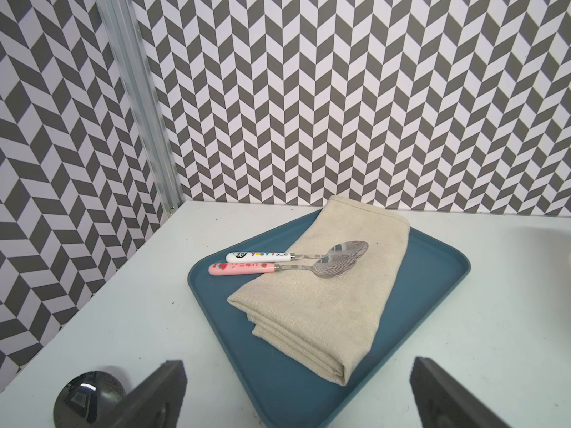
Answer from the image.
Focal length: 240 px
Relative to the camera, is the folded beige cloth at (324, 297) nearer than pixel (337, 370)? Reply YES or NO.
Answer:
NO.
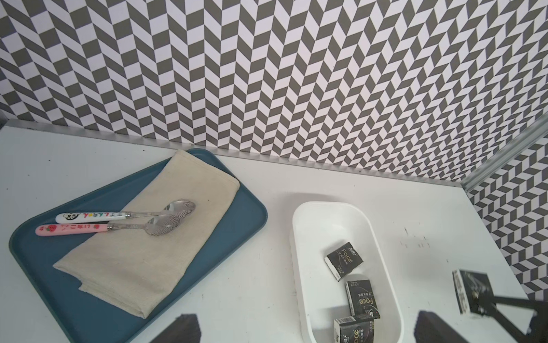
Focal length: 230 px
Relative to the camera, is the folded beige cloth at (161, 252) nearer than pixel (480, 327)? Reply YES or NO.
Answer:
YES.
